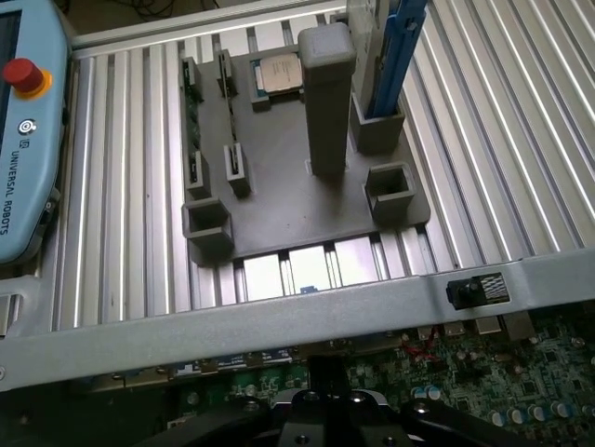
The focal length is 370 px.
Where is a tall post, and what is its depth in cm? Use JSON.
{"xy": [327, 93], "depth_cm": 22.8}
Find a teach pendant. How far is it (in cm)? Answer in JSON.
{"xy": [23, 140], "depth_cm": 32.8}
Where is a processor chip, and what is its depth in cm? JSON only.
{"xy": [280, 74], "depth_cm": 35.7}
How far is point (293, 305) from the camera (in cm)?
12.4
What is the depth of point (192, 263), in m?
0.317
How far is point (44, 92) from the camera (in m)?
0.344
